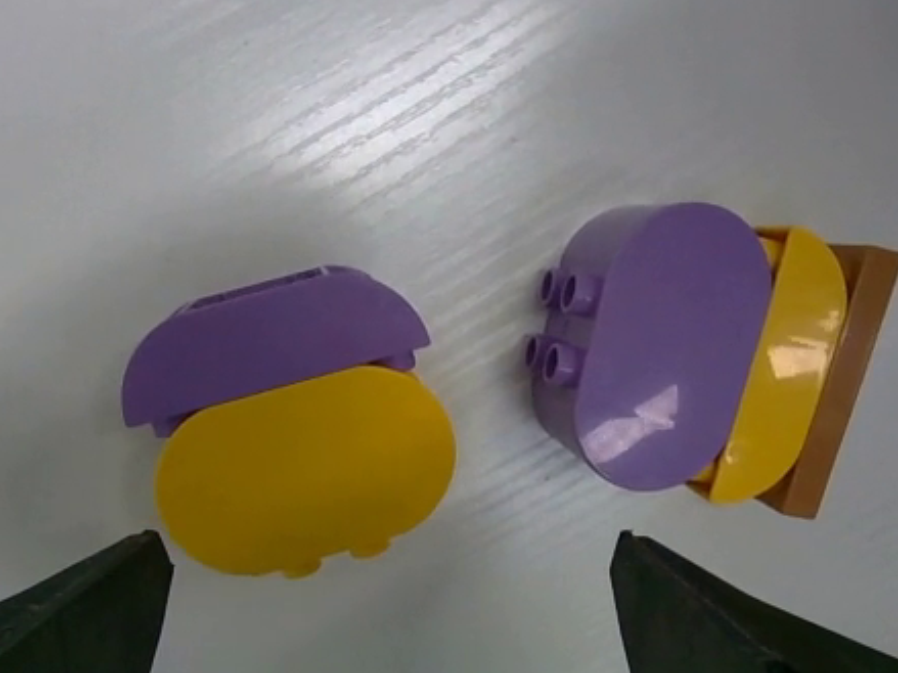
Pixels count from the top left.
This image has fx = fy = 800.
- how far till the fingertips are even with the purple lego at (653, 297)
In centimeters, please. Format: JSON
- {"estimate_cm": 5.0}
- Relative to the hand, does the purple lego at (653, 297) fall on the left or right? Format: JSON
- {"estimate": "right"}
